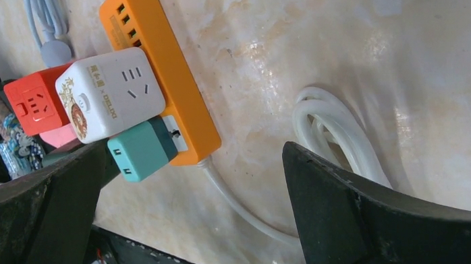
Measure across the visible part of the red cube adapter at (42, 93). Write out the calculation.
Physical size ≈ 5.9 cm
Edges: (36, 72), (53, 129)
Size in pixels = √((53 - 36)² + (129 - 72)²) = 59 px
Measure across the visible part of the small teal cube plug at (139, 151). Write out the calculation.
Physical size ≈ 5.1 cm
Edges: (117, 164), (171, 134)
Size in pixels = √((171 - 117)² + (164 - 134)²) = 62 px
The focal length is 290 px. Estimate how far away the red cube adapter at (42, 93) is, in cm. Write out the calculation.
Depth = focal length · physical size / size in pixels = 290 · 5.9 / 59 = 29.0 cm
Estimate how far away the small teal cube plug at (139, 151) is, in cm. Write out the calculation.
Depth = focal length · physical size / size in pixels = 290 · 5.1 / 62 = 23.9 cm
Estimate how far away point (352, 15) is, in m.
0.157
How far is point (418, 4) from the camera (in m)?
0.138
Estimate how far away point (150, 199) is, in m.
0.401
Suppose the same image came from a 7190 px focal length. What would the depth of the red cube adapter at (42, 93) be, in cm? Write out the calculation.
Depth = focal length · physical size / size in pixels = 7190 · 5.9 / 59 = 719.0 cm
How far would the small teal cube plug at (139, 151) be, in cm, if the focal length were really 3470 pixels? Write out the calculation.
Depth = focal length · physical size / size in pixels = 3470 · 5.1 / 62 = 285.4 cm
